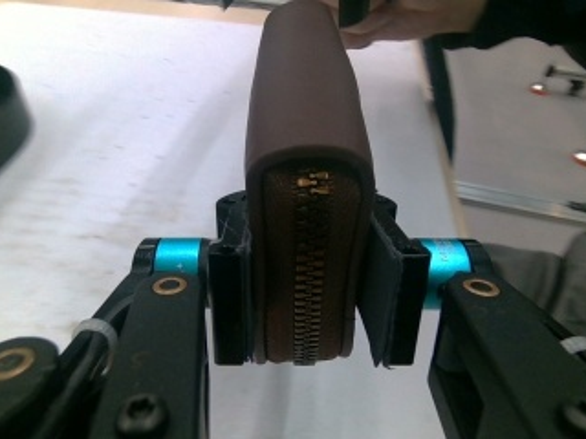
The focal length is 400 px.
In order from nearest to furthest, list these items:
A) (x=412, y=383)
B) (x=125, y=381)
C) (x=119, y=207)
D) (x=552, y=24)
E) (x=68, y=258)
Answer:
(x=125, y=381) < (x=412, y=383) < (x=68, y=258) < (x=119, y=207) < (x=552, y=24)

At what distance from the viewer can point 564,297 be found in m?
0.31

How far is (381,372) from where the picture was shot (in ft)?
0.57

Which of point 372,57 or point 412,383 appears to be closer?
point 412,383

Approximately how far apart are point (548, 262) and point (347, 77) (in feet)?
1.07

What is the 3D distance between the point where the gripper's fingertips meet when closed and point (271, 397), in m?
0.08

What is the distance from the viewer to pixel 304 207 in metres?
0.08

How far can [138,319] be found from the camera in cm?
6.2

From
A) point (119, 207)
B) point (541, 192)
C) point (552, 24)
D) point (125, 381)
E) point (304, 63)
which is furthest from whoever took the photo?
point (541, 192)

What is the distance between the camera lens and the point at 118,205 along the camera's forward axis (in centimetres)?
23.2

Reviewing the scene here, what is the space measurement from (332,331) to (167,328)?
0.05 metres

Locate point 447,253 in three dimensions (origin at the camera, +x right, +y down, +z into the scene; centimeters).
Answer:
(3.2, 0.7, 8.5)

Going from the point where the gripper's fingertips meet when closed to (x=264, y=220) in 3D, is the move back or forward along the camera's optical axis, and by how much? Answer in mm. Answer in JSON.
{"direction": "back", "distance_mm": 33}

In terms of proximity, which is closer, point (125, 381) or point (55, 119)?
point (125, 381)

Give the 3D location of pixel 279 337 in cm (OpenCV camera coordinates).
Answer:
(-0.3, 2.8, 9.5)

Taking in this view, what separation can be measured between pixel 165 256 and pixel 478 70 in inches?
93.04

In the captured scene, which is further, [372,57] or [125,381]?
[372,57]

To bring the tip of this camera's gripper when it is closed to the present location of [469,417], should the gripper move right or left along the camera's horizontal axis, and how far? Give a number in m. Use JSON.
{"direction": "right", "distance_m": 0.028}

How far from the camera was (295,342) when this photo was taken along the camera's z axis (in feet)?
0.32

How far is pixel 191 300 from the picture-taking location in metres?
0.07

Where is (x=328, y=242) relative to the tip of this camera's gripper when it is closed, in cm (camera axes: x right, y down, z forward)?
(0.5, -0.3, -3.1)

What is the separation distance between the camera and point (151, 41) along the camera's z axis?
407 millimetres

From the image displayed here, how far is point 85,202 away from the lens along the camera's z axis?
23.2 centimetres

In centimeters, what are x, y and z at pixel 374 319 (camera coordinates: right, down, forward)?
(1.7, 2.1, 8.4)

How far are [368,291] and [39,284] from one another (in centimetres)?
17.6

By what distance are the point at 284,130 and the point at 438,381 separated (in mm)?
57

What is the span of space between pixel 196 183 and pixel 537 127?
73.14 inches
